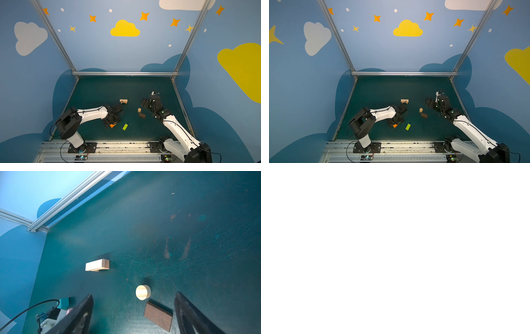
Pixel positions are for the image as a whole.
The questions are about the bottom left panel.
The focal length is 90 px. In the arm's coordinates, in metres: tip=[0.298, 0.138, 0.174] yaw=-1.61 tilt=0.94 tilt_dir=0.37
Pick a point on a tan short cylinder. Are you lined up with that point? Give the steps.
Tan short cylinder: at (143, 292)
Where the gripper would land if it went straight down: (161, 289)
Offset right in the image: about -0.038 m
Offset up in the image: about -0.005 m
Image right, in the arm's axes = (cos(yaw), sin(yaw)) = (cos(-1.61), sin(-1.61)) = (-0.039, -0.999)
Image up, in the arm's axes = (-sin(yaw), cos(yaw)) = (0.999, -0.039)
Move = offset right * image right + offset up * image up = -0.038 * (-0.039, -0.999) + (-0.005) * (0.999, -0.039) = (-0.004, 0.038) m
New position = tip + move = (0.298, 0.138) + (-0.004, 0.038) = (0.294, 0.176) m
Distance to move = sqrt((-0.004)^2 + 0.038^2) = 0.038 m
Lined up (within 0.02 m)? 0.038 >= 0.02, so no
